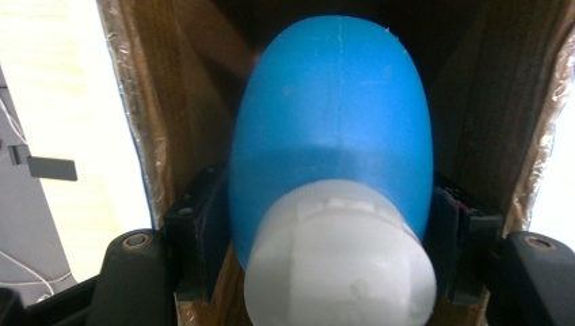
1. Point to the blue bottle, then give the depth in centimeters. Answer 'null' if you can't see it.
(332, 136), 7.1 cm
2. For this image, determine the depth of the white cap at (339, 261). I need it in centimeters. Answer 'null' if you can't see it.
5.4 cm
